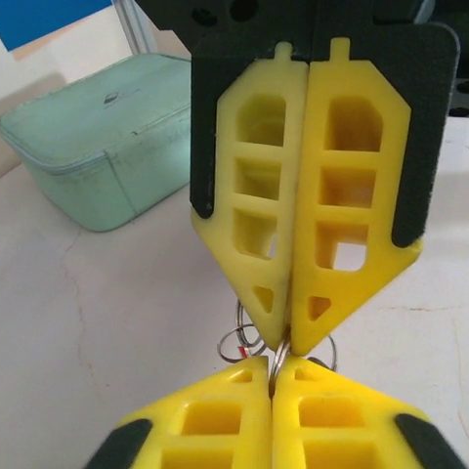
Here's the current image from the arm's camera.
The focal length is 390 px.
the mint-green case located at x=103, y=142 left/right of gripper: Left.
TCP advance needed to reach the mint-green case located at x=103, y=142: 31.9 centimetres.
